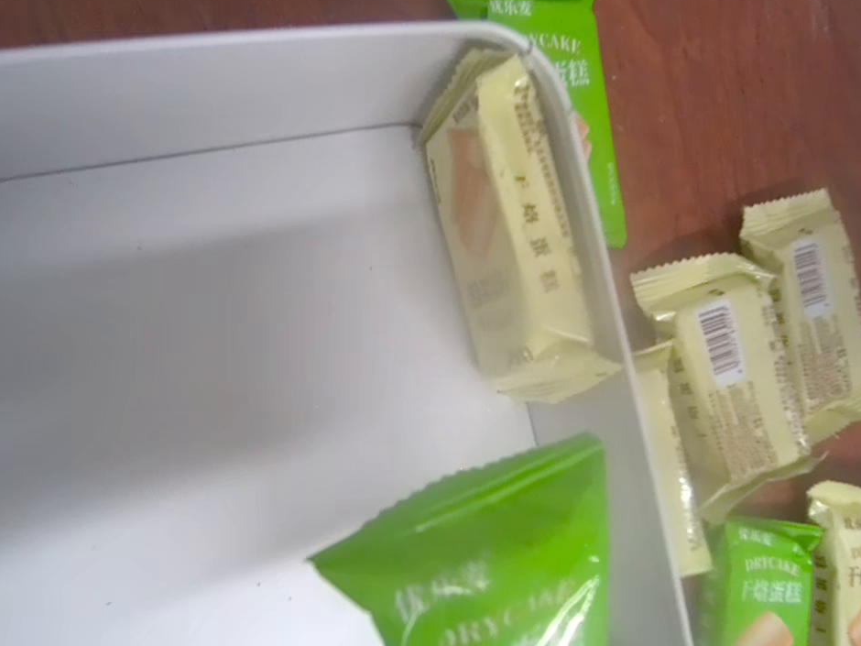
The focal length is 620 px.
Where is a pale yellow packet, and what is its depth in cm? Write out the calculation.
Pixel: (791, 231)
Endpoints: (780, 200), (858, 420)
Apparent size = sqrt((858 - 780)^2 + (420 - 200)^2) = 233 px
True size: about 8.6 cm
Depth = focal length * true size / apparent size = 620 * 8.6 / 233 = 22.9 cm
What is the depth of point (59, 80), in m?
0.114
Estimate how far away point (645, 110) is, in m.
0.221
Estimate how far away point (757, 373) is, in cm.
21.5
